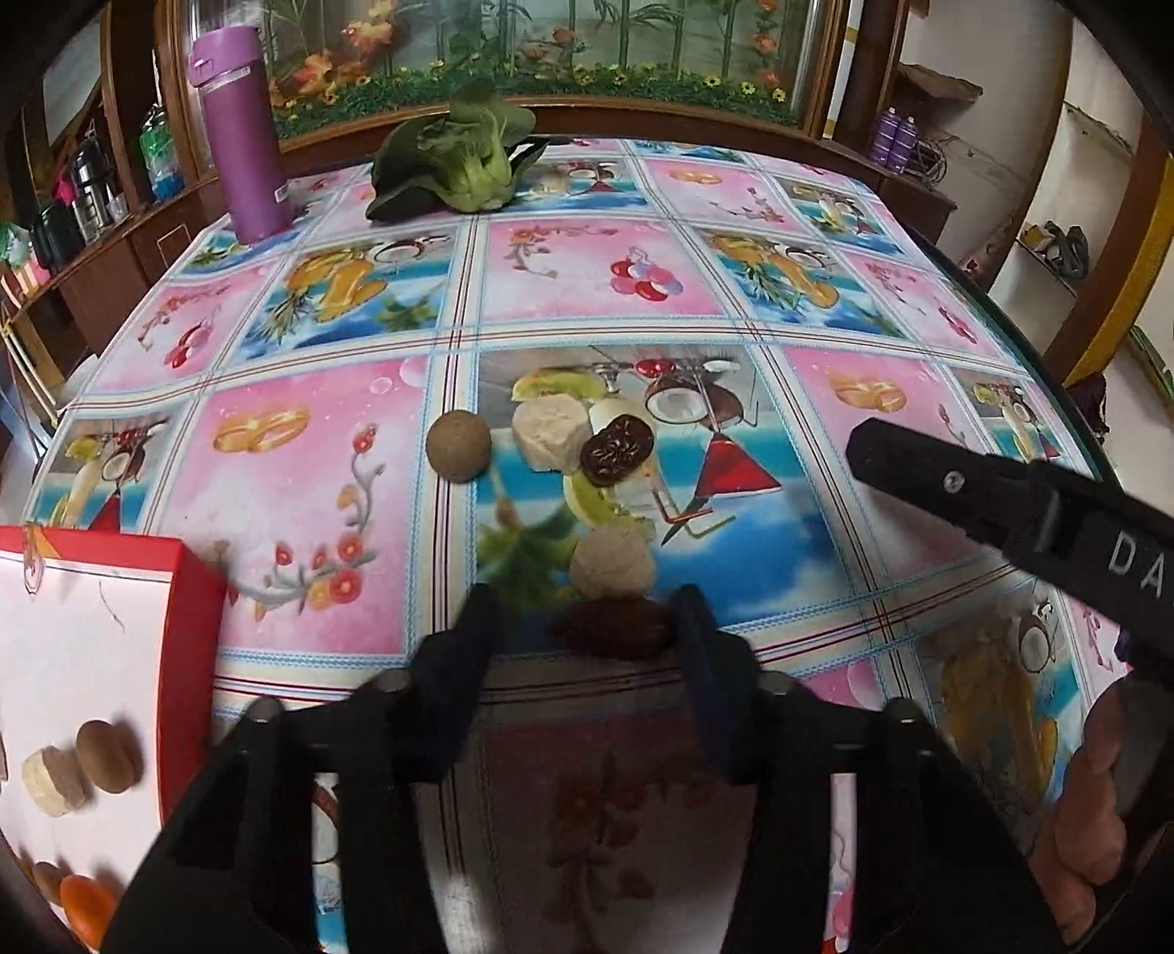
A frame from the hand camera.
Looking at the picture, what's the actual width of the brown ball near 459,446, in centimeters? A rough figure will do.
2
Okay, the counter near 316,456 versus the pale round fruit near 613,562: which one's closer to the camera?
pale round fruit
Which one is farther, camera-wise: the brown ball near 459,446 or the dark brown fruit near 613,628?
brown ball
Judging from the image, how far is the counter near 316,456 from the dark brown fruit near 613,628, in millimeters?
126
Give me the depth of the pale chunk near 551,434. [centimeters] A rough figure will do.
14
